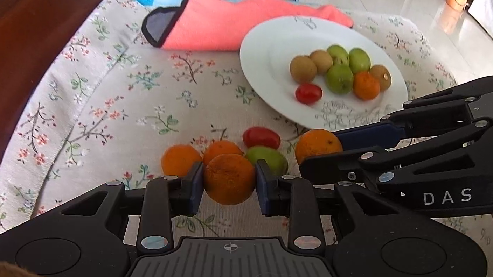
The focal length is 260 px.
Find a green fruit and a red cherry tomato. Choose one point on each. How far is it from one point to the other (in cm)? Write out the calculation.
Green fruit: at (339, 78), depth ≈ 24.7 cm
Red cherry tomato: at (255, 135), depth ≈ 21.2 cm
Difference in the image plane ≈ 10.3 cm
Depth difference = 24.7 - 21.2 = 3.5 cm
Distance = √(difference in the image plane² + depth difference²) = √(10.3² + 3.5²) = 10.9 cm
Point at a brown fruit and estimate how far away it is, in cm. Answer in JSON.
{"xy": [378, 71], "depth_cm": 25.8}
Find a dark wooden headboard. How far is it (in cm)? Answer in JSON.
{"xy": [18, 6], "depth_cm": 17.8}
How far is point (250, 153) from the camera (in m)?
0.19
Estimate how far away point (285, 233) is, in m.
0.17
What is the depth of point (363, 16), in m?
0.42
